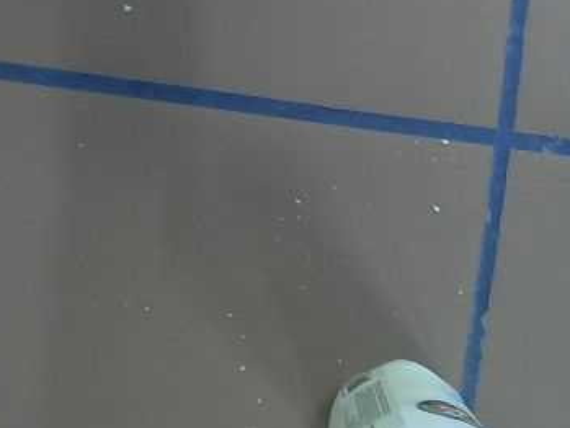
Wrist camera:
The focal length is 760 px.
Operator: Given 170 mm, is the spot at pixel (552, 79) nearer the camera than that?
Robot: no
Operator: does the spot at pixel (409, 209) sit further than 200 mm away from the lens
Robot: yes
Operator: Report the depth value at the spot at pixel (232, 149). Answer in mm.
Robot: around 426 mm
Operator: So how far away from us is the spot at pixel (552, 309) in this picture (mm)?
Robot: around 420 mm
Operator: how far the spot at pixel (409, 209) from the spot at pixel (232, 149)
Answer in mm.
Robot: around 103 mm
